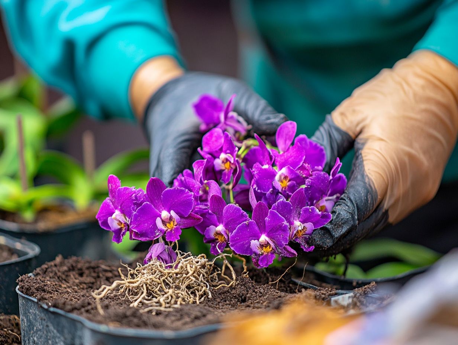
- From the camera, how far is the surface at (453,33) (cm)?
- 69.1 centimetres
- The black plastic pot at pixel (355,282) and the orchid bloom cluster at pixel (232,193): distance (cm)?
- 12.2 centimetres
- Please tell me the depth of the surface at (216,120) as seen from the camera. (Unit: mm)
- 602 millimetres
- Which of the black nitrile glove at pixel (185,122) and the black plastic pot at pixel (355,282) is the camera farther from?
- the black nitrile glove
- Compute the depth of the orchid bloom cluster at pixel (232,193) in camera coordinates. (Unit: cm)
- 56.2 centimetres
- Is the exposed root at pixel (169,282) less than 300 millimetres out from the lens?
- nope
